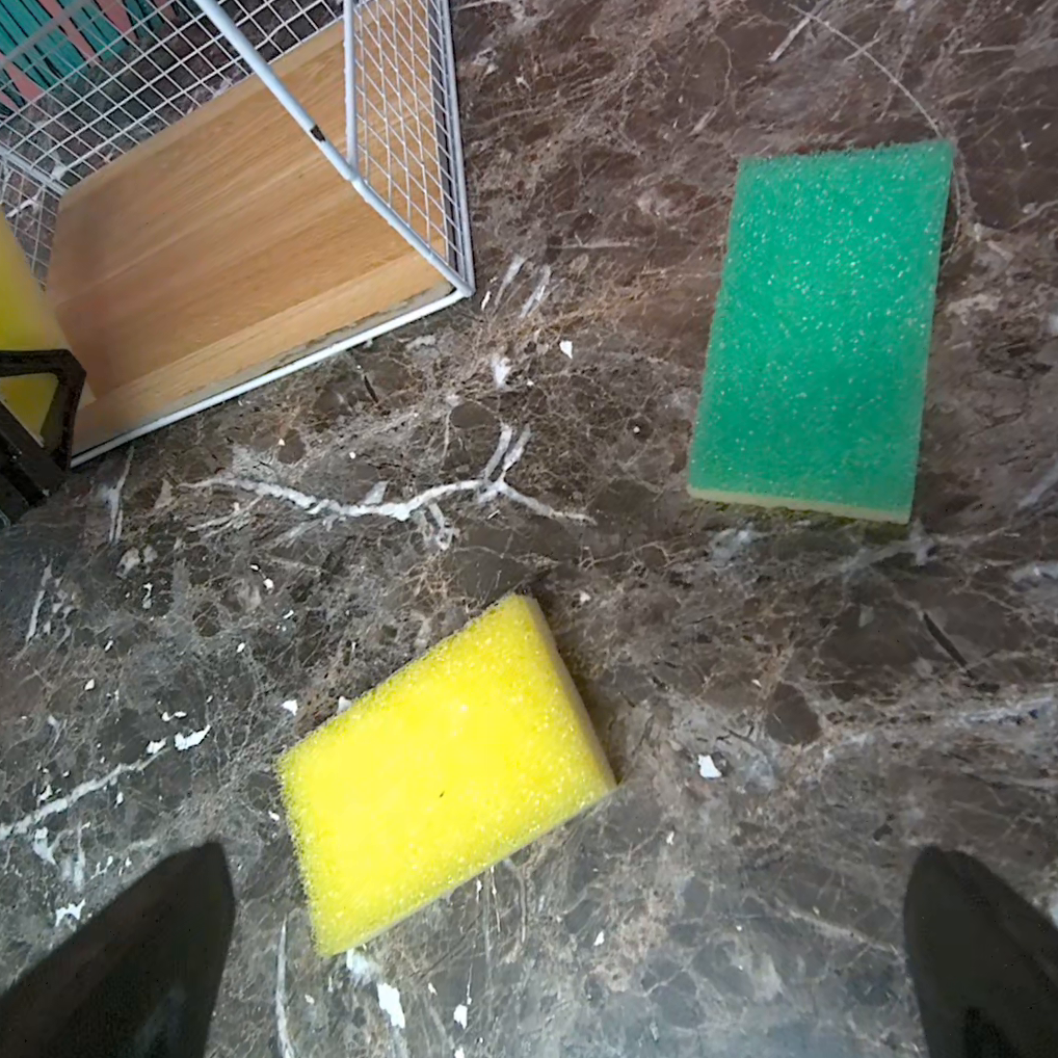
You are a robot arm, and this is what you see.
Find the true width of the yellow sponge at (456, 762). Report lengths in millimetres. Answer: 69 mm.
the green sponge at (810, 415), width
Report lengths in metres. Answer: 0.066 m.
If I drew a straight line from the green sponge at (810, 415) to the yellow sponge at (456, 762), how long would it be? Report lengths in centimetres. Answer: 15.6 cm.
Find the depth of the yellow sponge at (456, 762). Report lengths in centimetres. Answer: 23.4 cm.
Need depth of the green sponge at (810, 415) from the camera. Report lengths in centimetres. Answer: 22.0 cm.
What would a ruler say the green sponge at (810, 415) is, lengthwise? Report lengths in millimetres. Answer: 115 mm.
